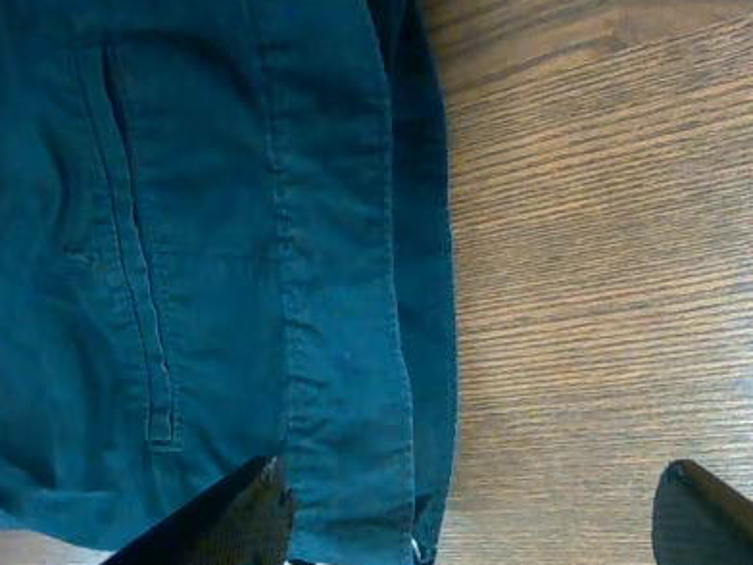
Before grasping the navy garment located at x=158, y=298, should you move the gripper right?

no

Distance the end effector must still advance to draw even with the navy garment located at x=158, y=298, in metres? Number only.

0.121

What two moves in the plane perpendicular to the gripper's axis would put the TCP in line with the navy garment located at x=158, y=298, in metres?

0.111 to the left, 0.032 down

